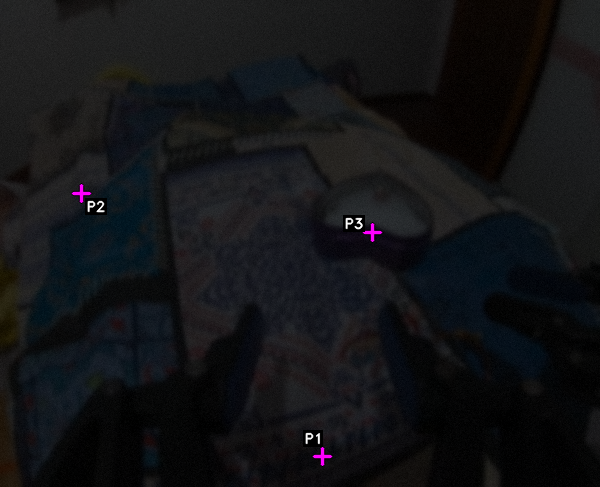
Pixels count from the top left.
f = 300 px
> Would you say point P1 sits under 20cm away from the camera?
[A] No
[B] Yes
B
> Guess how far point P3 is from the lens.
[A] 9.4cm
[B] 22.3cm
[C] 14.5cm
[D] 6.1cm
B
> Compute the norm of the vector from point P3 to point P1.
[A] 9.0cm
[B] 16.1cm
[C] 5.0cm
B
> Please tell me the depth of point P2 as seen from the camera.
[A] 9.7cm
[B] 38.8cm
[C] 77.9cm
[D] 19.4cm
B
